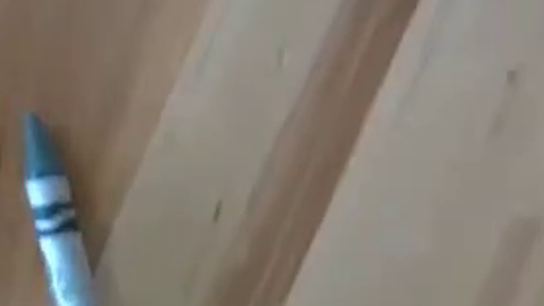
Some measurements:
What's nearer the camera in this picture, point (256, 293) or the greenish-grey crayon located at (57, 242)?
the greenish-grey crayon located at (57, 242)
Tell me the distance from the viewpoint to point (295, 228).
about 14.7 cm
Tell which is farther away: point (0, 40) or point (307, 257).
point (307, 257)
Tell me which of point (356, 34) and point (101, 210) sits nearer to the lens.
point (101, 210)
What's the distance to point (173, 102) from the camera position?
about 13.4 cm
